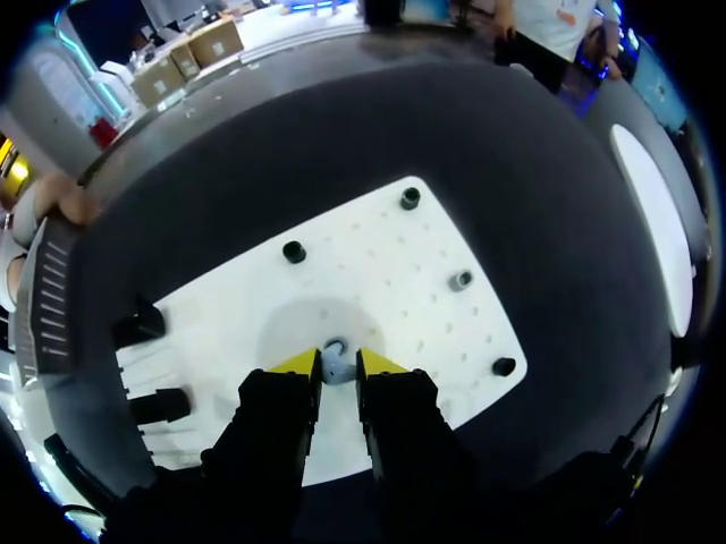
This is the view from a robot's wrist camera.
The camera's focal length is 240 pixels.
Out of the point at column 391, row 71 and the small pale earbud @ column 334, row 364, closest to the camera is the small pale earbud @ column 334, row 364.
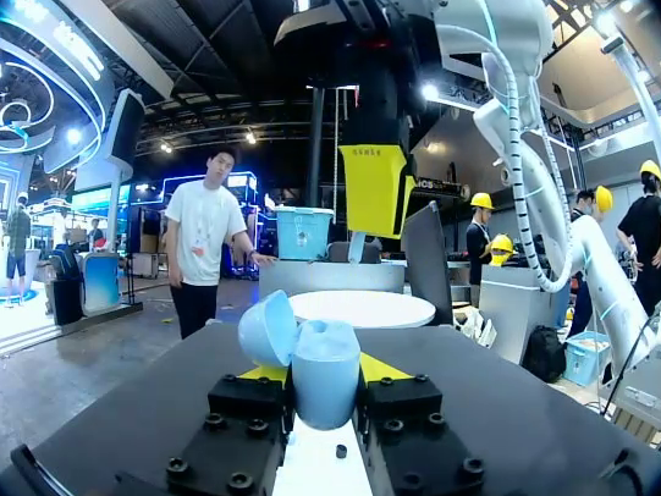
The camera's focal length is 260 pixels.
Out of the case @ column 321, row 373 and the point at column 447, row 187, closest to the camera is the case @ column 321, row 373.
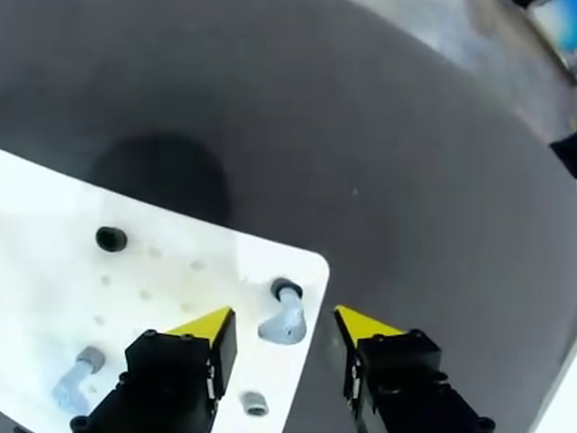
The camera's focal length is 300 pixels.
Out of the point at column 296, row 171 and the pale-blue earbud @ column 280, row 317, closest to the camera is the pale-blue earbud @ column 280, row 317.
